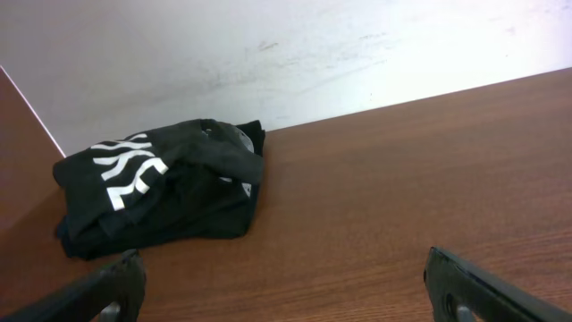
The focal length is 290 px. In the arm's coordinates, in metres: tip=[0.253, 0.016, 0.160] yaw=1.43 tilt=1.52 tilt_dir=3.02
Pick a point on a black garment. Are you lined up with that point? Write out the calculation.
Black garment: at (197, 204)
Where the gripper would land, going straight down: below the image
Gap right in the image ≈ -0.146 m
Gap up in the image ≈ 0.230 m
Image right, in the arm's axes = (cos(yaw), sin(yaw)) = (cos(1.43), sin(1.43)) = (0.140, 0.990)
Image up, in the arm's axes = (-sin(yaw), cos(yaw)) = (-0.990, 0.140)
Move = gap right × image right + gap up × image up = -0.146 × (0.140, 0.990) + 0.230 × (-0.990, 0.140) = (-0.248, -0.112) m
Goal = tip + move = (0.253, 0.016) + (-0.248, -0.112) = (0.005, -0.096) m
Distance to move = √((-0.248)² + (-0.112)²) = 0.272 m
Lined up (within 0.02 m)? 0.272 ≥ 0.02, so no
